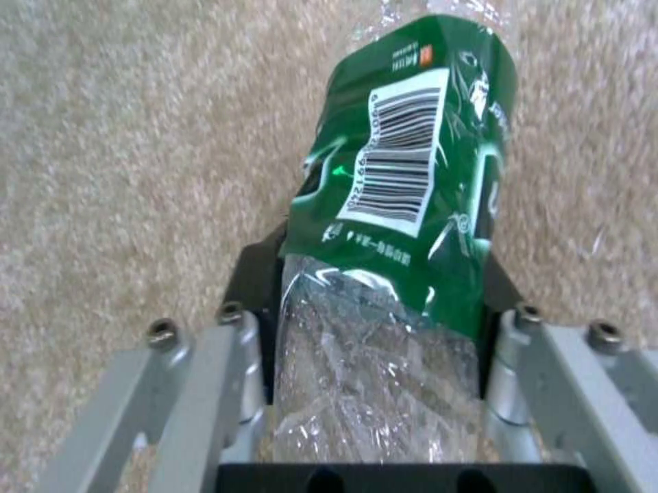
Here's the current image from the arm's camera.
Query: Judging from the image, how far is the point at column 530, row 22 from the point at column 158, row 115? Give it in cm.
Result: 19.1 centimeters
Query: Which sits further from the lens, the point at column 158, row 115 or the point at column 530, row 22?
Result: the point at column 158, row 115
